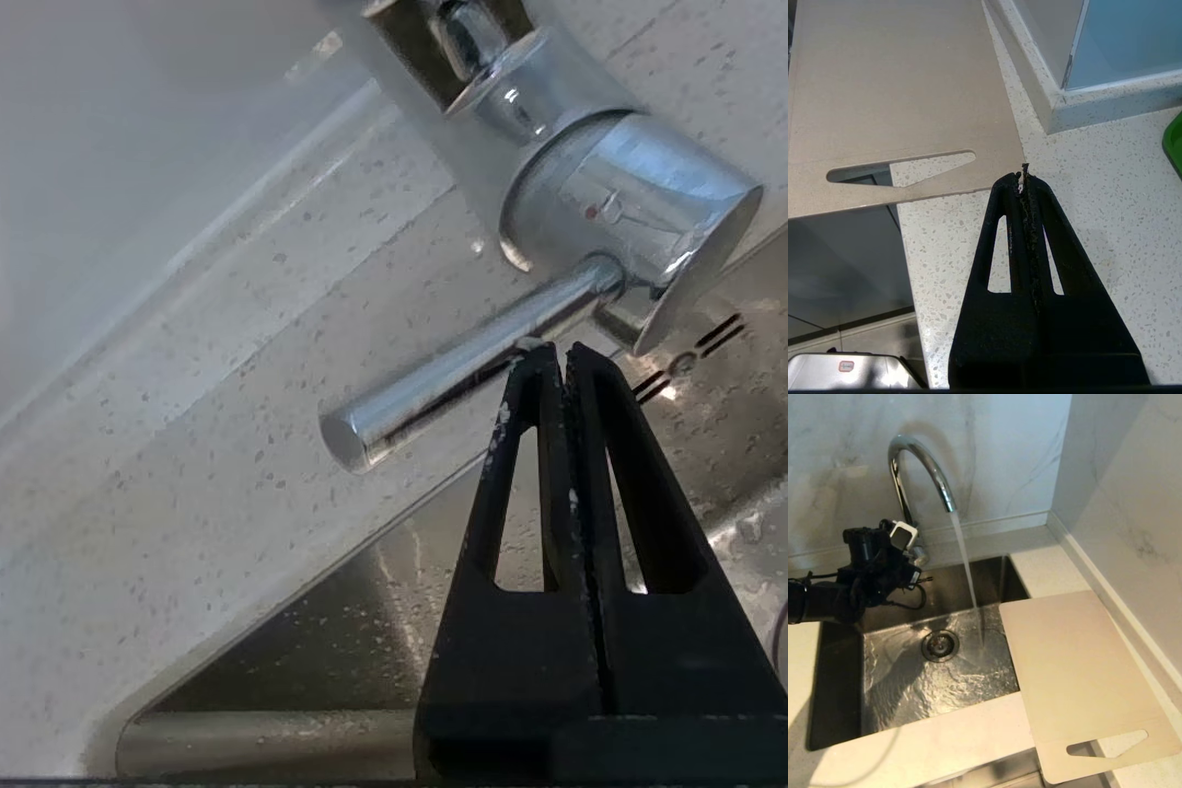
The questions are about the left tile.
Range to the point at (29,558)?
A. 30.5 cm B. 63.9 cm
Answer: A. 30.5 cm
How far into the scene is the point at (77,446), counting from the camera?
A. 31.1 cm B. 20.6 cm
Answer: A. 31.1 cm
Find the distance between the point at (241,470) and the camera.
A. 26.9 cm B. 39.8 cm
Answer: A. 26.9 cm
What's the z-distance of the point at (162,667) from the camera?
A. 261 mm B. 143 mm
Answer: A. 261 mm
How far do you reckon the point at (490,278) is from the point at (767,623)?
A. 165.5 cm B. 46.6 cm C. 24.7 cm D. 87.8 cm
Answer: C. 24.7 cm
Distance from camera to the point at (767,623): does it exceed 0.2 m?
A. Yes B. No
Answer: A. Yes
